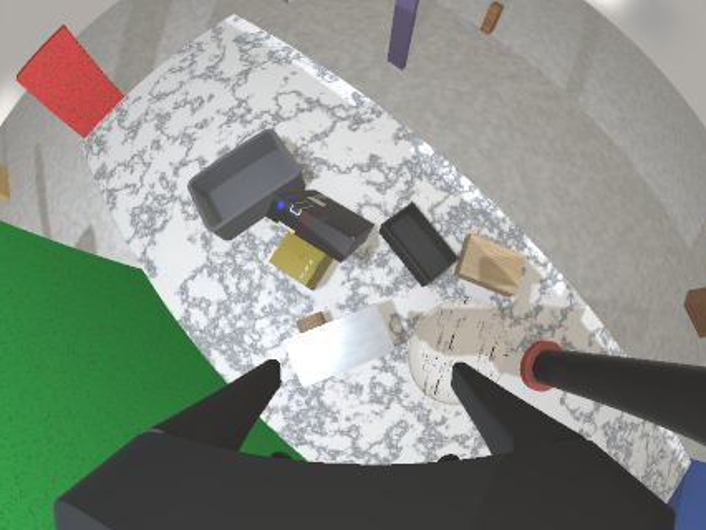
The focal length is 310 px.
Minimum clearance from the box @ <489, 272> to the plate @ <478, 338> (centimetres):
2.8
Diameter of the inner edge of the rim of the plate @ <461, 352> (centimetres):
16.7
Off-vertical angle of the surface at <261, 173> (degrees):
90
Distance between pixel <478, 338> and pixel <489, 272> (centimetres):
10.8
